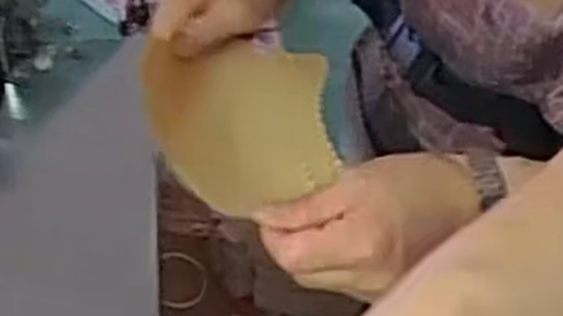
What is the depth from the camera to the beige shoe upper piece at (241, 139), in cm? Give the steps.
Edge pixels: (152, 128), (326, 128)
True size across the view ≈ 9.5 cm
Apparent size = 326 − 152 = 174 px
Focal length ≈ 920 px
Depth = focal length × true size ÷ apparent size = 920 × 9.5 ÷ 174 = 50.2 cm
